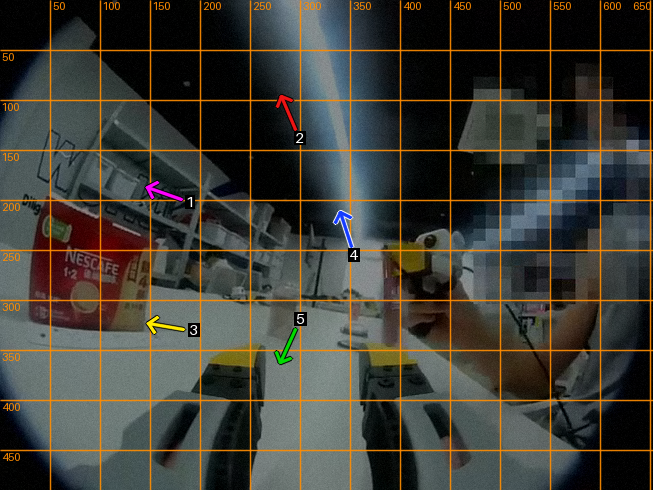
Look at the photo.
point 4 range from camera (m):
4.19
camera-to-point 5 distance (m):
0.38
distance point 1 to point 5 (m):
2.72
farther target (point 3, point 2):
point 2
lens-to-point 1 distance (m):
1.92
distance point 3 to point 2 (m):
2.17
